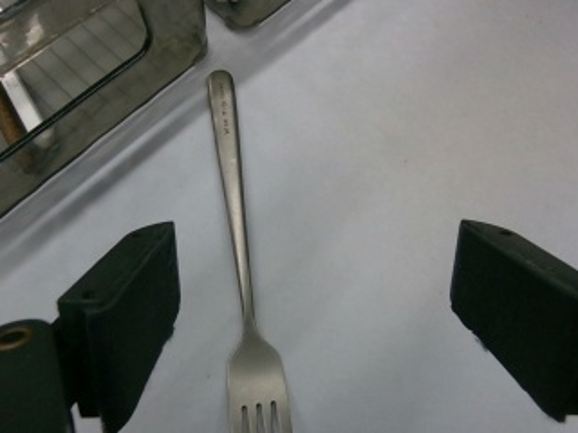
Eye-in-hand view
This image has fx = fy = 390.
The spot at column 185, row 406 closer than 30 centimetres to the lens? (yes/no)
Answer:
yes
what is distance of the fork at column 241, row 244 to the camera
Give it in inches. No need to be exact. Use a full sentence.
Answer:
The fork at column 241, row 244 sits 7 inches from the camera.
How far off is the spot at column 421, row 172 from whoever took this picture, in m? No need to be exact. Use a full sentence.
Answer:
The distance from the camera to the spot at column 421, row 172 is 0.20 metres.
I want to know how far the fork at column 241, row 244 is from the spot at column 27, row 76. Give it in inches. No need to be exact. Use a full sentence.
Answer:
The distance separating the fork at column 241, row 244 and the spot at column 27, row 76 is roughly 5 inches.
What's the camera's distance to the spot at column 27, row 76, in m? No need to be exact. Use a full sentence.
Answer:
Looking through the camera, the spot at column 27, row 76 is about 0.18 metres away.
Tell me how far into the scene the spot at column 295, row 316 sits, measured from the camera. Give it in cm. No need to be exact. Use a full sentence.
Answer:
The estimated depth of the spot at column 295, row 316 from the camera is 17 centimetres.
